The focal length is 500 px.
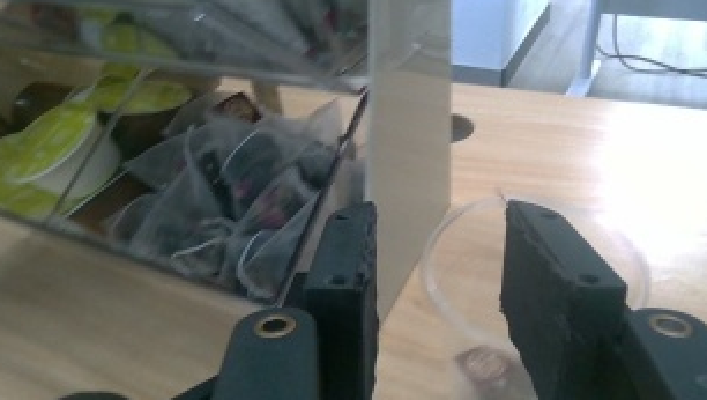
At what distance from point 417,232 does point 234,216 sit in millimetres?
99

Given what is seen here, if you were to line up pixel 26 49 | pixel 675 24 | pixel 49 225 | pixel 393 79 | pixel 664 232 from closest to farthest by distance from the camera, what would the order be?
pixel 393 79 < pixel 49 225 < pixel 664 232 < pixel 26 49 < pixel 675 24

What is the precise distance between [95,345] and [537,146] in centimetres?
31.6

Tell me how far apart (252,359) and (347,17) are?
0.152 metres

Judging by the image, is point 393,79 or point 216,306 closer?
point 393,79

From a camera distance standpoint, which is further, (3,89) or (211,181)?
(3,89)

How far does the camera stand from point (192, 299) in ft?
0.961

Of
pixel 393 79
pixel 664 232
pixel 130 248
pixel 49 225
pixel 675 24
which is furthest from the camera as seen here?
pixel 675 24

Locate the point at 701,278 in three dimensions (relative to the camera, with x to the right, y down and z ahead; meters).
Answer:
(0.189, 0.043, 0.254)

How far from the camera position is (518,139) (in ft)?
1.261

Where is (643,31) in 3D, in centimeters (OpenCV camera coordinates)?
(121.0, -70.5, 200.4)

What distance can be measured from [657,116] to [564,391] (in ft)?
1.274

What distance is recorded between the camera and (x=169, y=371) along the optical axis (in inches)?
10.09

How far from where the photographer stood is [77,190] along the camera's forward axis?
26.0 centimetres

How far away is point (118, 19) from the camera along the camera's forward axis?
0.240m

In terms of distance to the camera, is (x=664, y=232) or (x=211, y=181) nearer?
(x=211, y=181)

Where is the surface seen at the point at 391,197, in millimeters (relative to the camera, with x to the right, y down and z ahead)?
(19, -1, 238)

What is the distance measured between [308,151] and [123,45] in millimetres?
100

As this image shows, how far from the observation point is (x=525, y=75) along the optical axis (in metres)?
1.867

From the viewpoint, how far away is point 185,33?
8.50 inches

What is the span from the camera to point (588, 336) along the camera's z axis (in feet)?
0.237

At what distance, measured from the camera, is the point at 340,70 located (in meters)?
0.193

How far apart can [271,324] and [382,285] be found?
18.0cm
